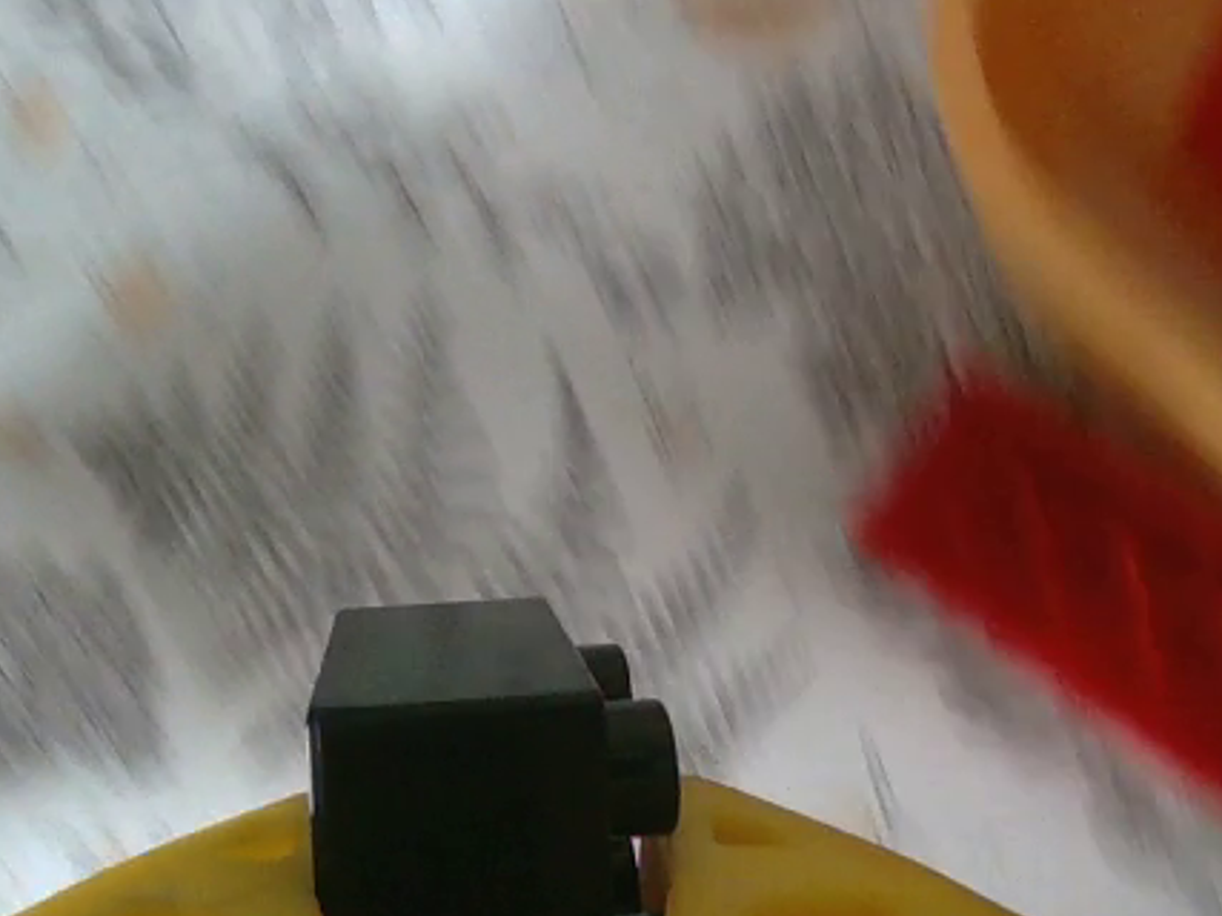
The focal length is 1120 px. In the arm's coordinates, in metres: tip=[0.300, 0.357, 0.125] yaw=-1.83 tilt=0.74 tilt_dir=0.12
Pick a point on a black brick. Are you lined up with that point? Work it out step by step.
Black brick: pixel (470, 794)
Going straight down, the gripper lands at: (686, 767)
Error right in the image: about 0.007 m (measured in the arm's xy plane; from this camera angle, the point appears left of the landing spot)
Error up in the image: about 0.006 m (measured in the arm's xy plane; from this camera angle, the point appears below the landing spot)
Image right, in the arm's axes = (cos(yaw), sin(yaw)) = (cos(-1.83), sin(-1.83)) = (-0.256, -0.967)
Image up, in the arm's axes = (-sin(yaw), cos(yaw)) = (0.967, -0.256)
Move = error right * image right + error up * image up = 0.007 * (-0.256, -0.967) + 0.006 * (0.967, -0.256) = (0.004, -0.008) m
New position = tip + move = (0.300, 0.357) + (0.004, -0.008) = (0.304, 0.349) m
Length of the move = sqrt(0.004^2 + (-0.008)^2) = 0.009 m
Lined up (within 0.02 m)? 0.009 < 0.02, so yes
